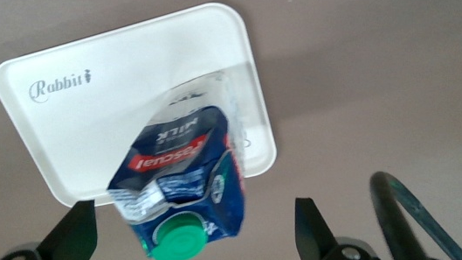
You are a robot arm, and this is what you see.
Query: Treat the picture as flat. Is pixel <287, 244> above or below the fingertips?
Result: below
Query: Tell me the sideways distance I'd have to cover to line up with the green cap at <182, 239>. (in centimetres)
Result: left: 1.0 centimetres
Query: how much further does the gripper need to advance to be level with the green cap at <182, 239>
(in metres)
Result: 0.035 metres
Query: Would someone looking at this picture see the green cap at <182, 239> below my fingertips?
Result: yes
